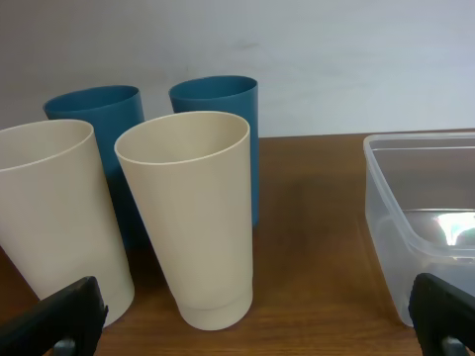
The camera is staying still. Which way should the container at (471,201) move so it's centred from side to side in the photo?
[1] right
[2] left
[2]
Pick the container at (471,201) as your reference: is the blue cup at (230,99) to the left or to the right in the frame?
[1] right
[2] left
[2]
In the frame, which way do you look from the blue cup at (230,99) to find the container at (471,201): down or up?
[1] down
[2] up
[1]
